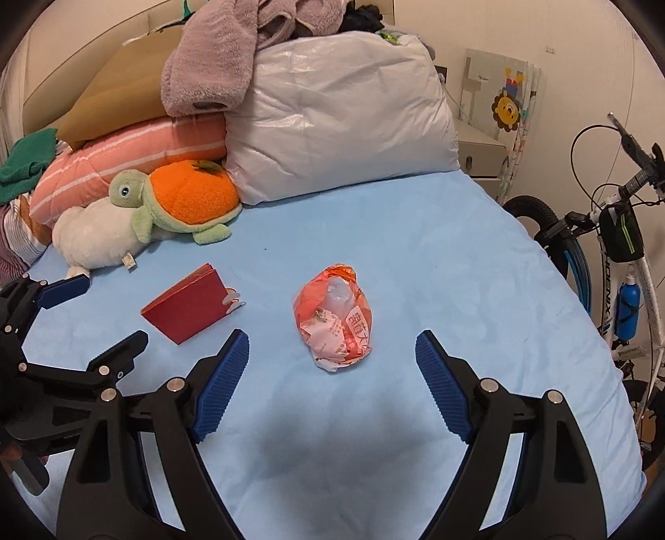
- the orange bag seen at [331, 308] - width: 6.5 cm.
- larger camera distance the light blue bedsheet seen at [310, 454] or the grey cloth seen at [206, 75]: The grey cloth.
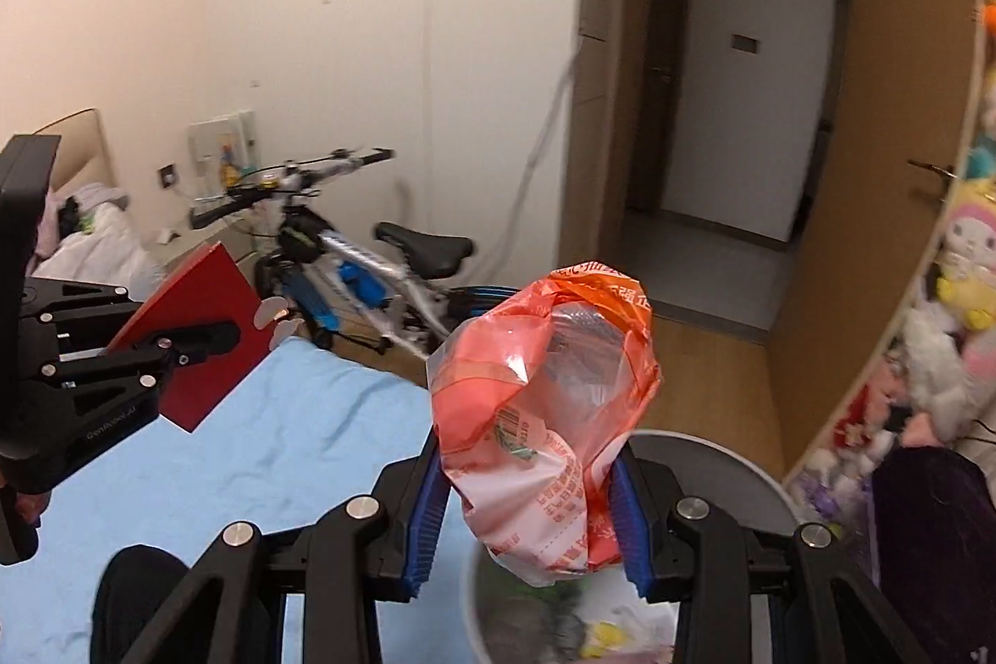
- larger camera distance the orange bag seen at [540, 387] or the grey round bin seen at [709, 471]: The grey round bin.
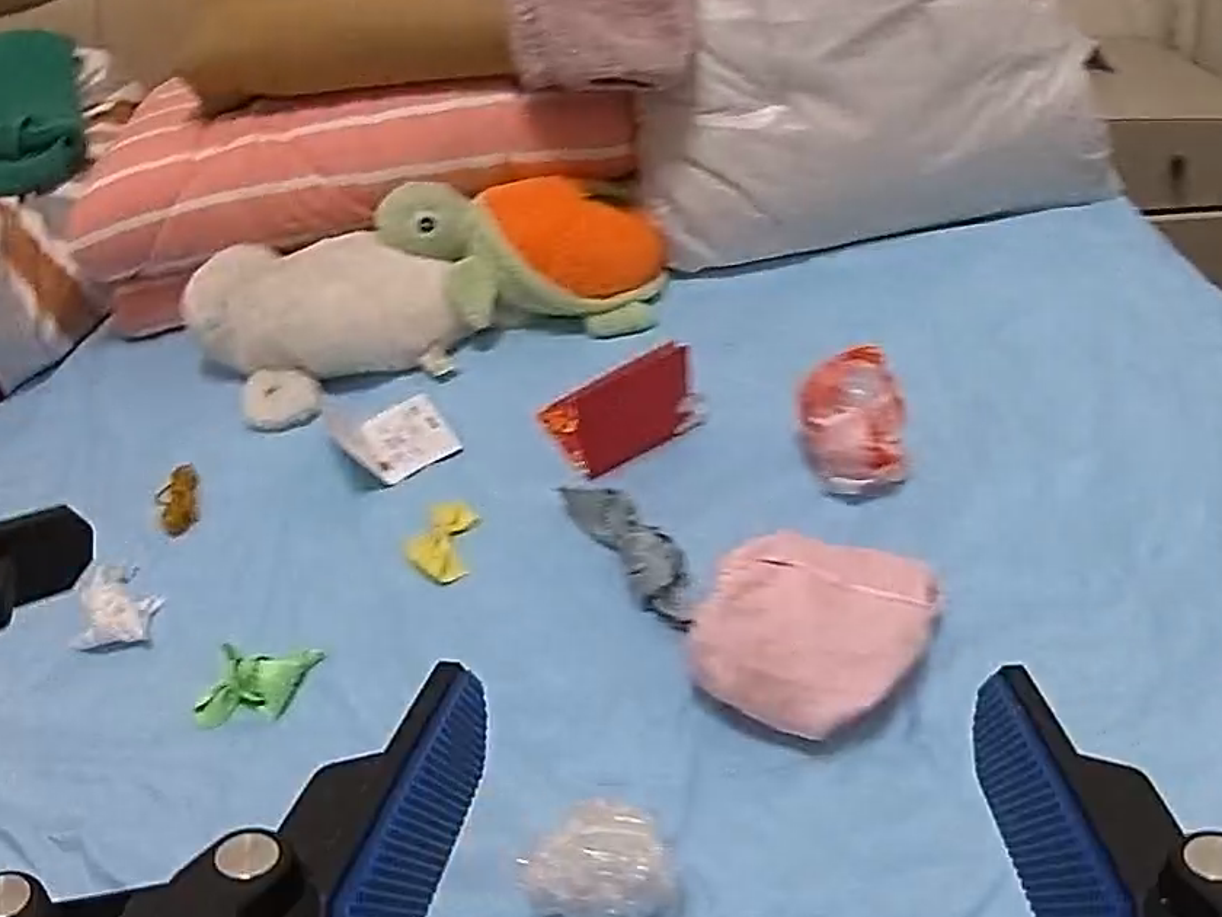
- larger camera distance the pink pouch seen at [806, 632] or the blue bed sheet seen at [1138, 513]: The blue bed sheet.
